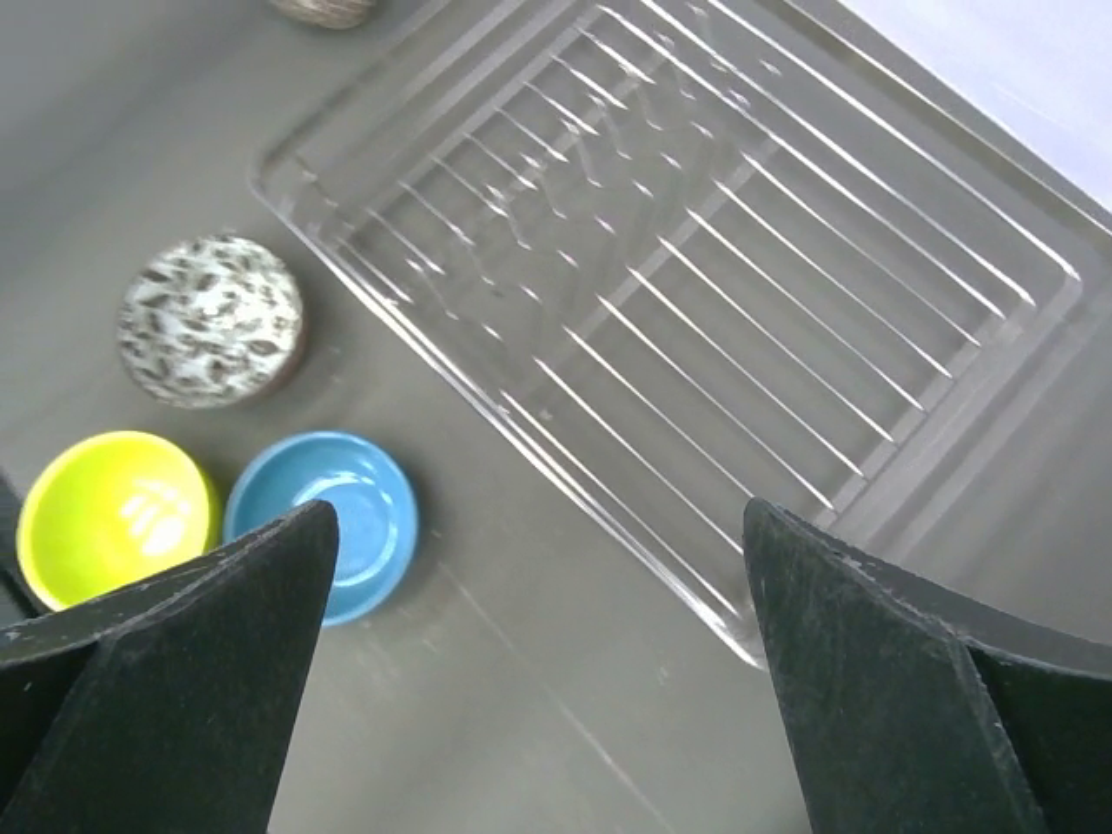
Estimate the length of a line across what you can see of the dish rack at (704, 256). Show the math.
Actual size ≈ 32.7 cm
Opposite edges: (506, 437), (862, 51)
Apparent size = √((862 − 506)² + (437 − 51)²) = 525 px
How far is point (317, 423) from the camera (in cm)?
46.7
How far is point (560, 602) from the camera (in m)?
0.435
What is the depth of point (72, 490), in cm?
41.4
